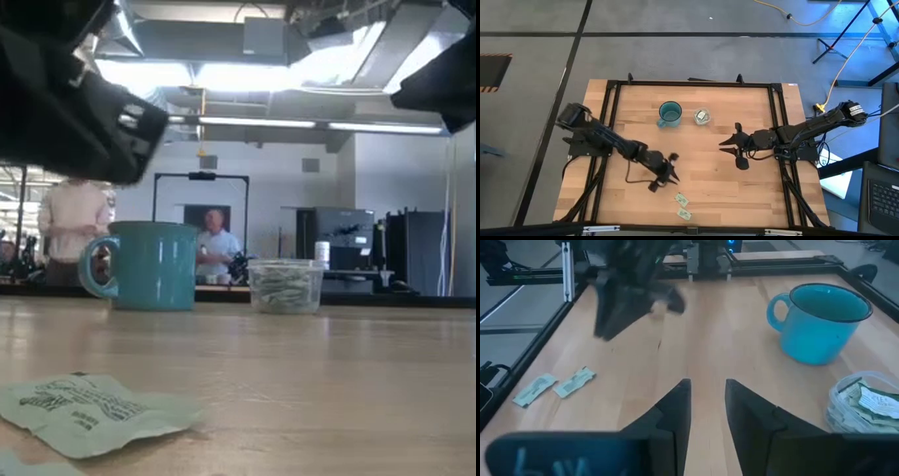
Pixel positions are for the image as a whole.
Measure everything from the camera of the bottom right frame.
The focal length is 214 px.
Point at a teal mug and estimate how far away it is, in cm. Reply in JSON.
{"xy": [824, 322], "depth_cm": 29.2}
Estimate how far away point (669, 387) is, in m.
0.331
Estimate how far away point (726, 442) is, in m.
0.265
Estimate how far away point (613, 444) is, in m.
0.034
